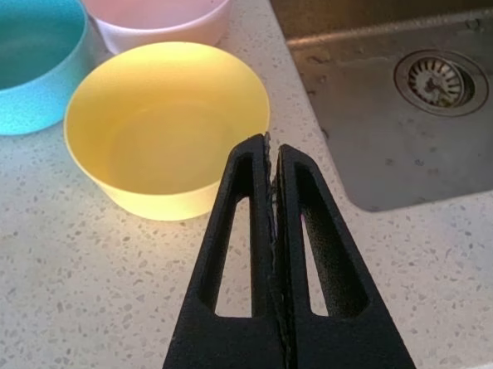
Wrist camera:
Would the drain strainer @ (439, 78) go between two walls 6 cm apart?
nope

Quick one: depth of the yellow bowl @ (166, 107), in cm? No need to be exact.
37 cm

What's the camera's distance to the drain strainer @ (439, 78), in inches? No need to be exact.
26 in

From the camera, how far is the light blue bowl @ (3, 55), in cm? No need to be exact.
41 cm

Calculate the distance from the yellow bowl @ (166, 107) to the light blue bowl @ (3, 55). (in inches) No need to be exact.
6 in

